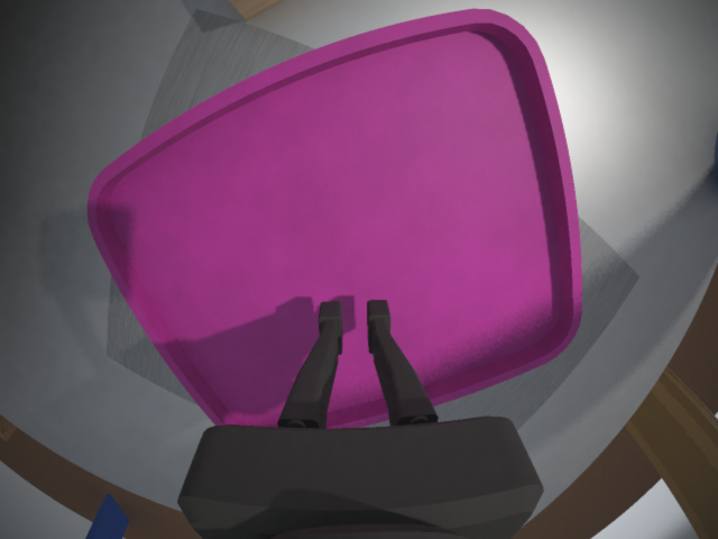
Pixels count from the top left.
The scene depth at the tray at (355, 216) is 0.167 metres.
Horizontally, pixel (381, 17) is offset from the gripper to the right.
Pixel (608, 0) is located 0.267 metres from the end effector's fingertips.
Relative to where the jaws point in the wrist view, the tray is 0.048 metres up.
